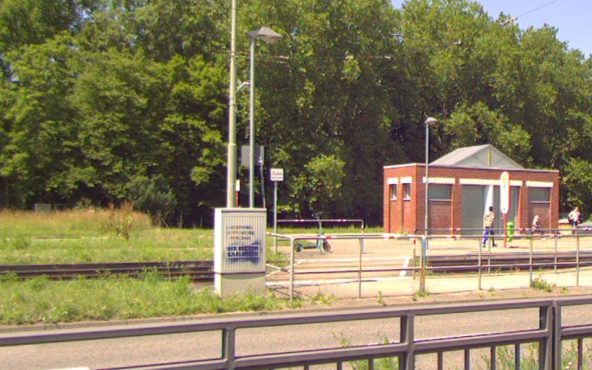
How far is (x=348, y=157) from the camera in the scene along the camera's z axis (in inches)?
2381

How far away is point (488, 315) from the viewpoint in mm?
10368

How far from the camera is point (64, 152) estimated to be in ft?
161

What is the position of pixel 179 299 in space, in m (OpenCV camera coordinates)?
(-1.67, 1.63, 11.00)

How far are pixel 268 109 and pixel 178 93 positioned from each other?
6356 millimetres

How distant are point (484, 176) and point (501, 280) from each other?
2021 cm

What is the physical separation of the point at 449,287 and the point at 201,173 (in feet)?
129

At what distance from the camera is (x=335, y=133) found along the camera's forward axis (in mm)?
61129

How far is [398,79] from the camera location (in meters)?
68.0

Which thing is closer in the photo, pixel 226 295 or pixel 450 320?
pixel 450 320

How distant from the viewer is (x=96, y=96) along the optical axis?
52.9 metres

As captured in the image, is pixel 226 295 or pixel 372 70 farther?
pixel 372 70

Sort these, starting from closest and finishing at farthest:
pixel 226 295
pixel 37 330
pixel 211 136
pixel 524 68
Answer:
pixel 37 330 < pixel 226 295 < pixel 211 136 < pixel 524 68

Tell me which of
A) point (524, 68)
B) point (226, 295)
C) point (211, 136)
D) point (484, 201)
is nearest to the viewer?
point (226, 295)

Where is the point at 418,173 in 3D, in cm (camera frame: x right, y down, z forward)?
(555, -50, 3217)

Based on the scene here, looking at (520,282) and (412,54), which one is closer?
(520,282)

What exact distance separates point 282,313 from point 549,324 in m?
4.01

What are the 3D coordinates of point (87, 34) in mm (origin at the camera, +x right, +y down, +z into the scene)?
(-16255, -11556, 61346)

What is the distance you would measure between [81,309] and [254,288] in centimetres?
259

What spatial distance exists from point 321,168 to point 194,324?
45.7m

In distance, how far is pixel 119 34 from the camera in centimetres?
6089

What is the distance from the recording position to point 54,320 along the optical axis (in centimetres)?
1007

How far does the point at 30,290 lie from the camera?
10976 mm
